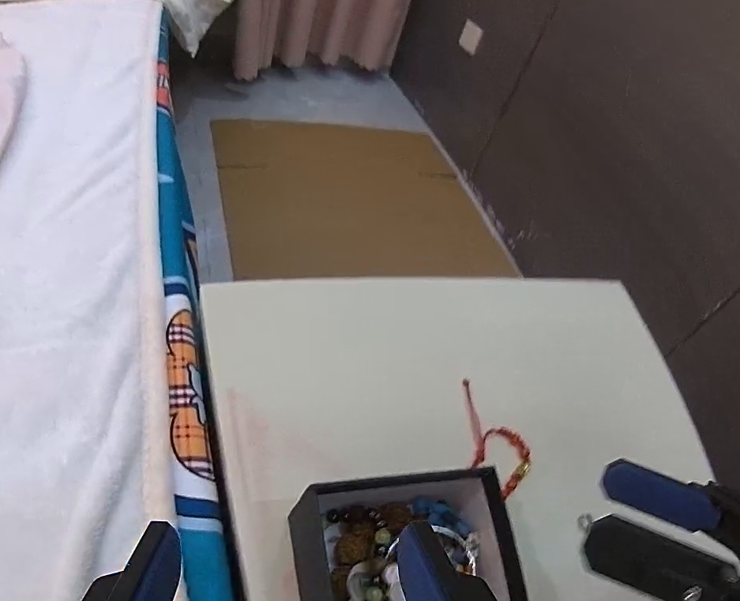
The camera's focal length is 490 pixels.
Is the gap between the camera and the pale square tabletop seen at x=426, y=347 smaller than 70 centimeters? Yep
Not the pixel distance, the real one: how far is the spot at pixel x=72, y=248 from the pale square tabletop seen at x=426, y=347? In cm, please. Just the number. 27.7
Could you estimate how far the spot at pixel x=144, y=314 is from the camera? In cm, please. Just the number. 30.2
